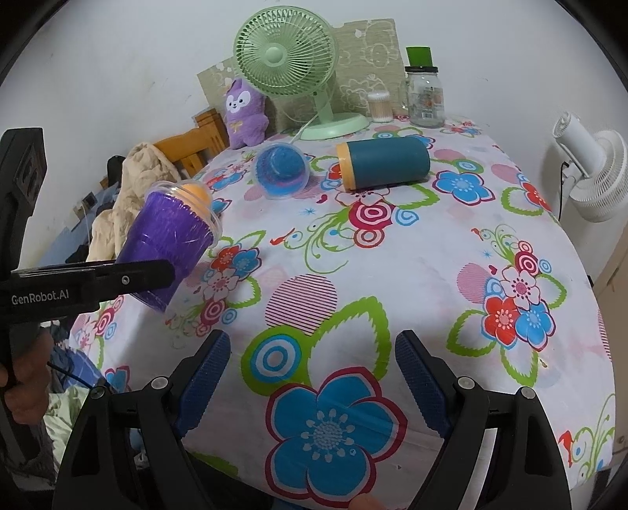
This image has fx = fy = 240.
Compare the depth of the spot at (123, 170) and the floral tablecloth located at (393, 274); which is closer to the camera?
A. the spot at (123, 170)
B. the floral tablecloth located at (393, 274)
B

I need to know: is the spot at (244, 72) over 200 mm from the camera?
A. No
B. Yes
B

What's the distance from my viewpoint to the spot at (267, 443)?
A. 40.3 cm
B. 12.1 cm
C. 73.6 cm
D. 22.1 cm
B

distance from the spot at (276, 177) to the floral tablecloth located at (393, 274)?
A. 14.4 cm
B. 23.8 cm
B

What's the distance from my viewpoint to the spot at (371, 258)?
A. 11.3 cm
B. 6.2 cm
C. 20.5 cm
C

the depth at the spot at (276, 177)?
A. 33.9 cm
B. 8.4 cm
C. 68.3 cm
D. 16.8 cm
A

